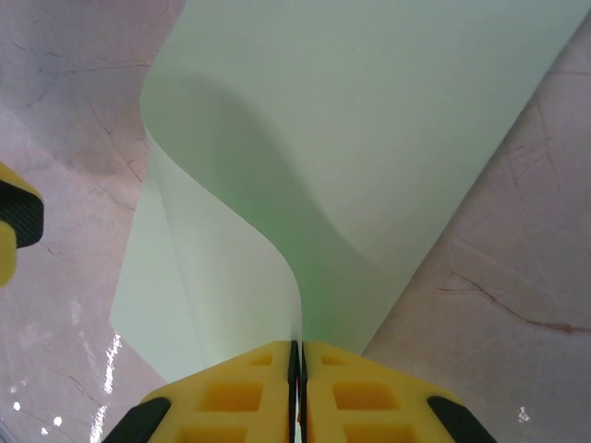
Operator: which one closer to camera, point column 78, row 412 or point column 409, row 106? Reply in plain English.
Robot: Should be point column 409, row 106.
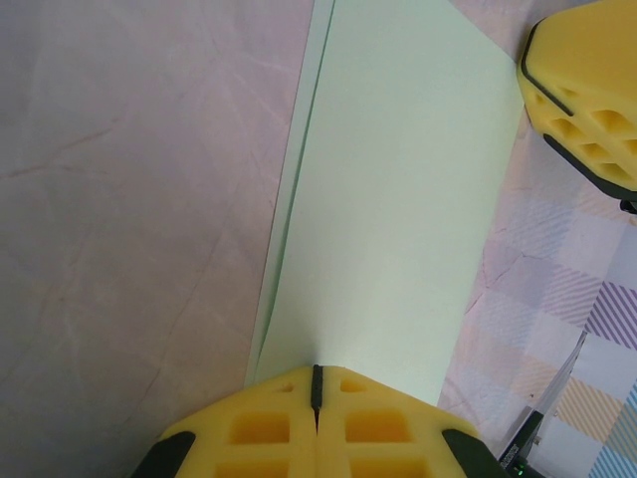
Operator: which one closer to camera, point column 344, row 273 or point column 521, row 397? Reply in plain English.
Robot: Should be point column 344, row 273.
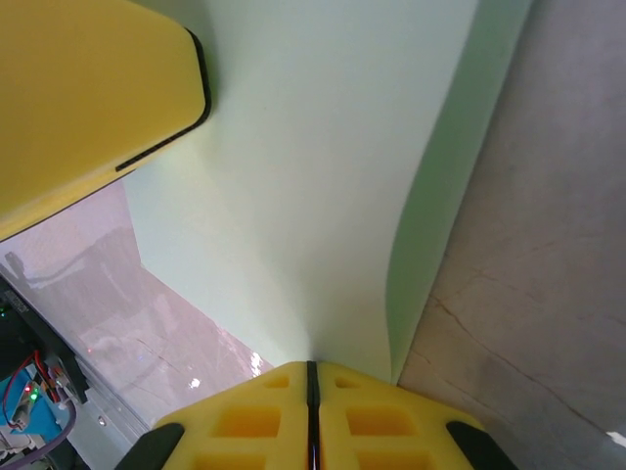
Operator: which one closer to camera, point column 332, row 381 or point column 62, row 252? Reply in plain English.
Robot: Should be point column 332, row 381.
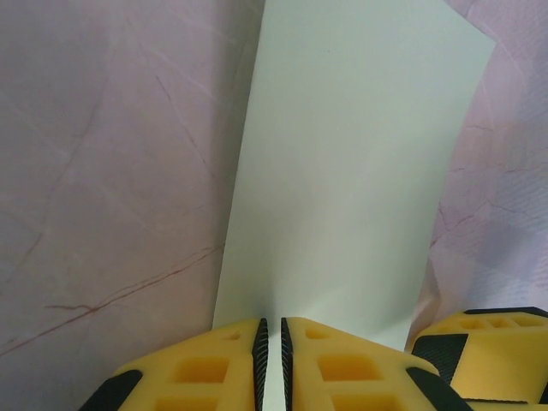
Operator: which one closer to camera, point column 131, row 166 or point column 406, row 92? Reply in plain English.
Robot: Should be point column 131, row 166.
